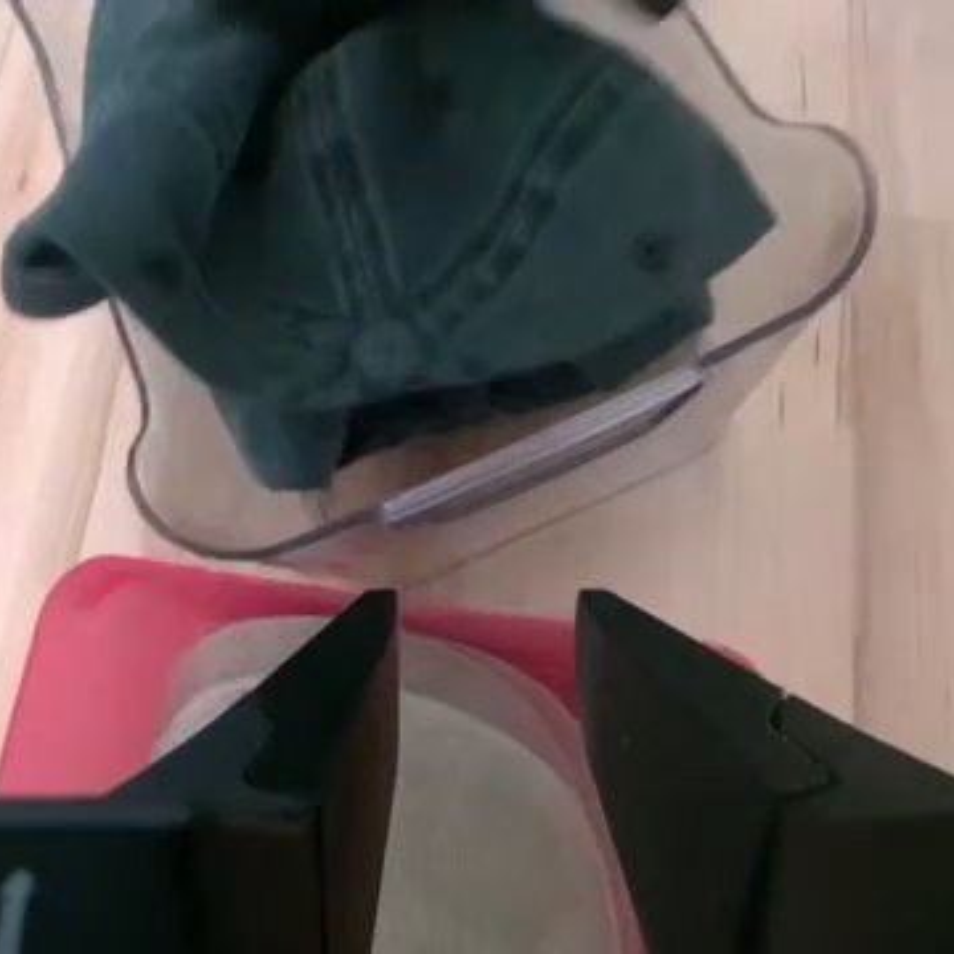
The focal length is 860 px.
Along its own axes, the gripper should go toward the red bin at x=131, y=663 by 4 in left and 4 in down.
